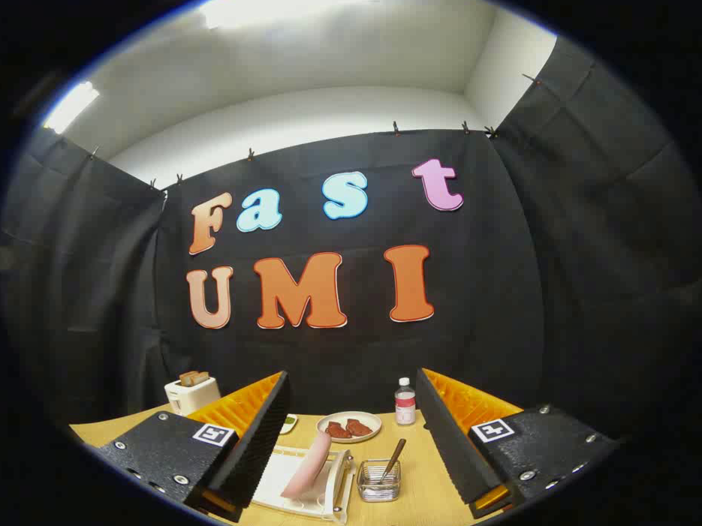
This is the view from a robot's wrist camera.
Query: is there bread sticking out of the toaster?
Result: Yes, there's bread showing at the top of the toaster.
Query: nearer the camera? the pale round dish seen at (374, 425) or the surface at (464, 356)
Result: The pale round dish seen at (374, 425).
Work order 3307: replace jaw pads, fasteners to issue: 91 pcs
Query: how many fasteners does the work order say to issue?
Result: It says to issue 91 pcs.
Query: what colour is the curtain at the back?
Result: Black.
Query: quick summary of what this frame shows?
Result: A fisheye view past two gripper jaws of a wooden table with a toaster, a plate of food, a glass container and a bottle, in front of a black curtain with large colourful letters on it.
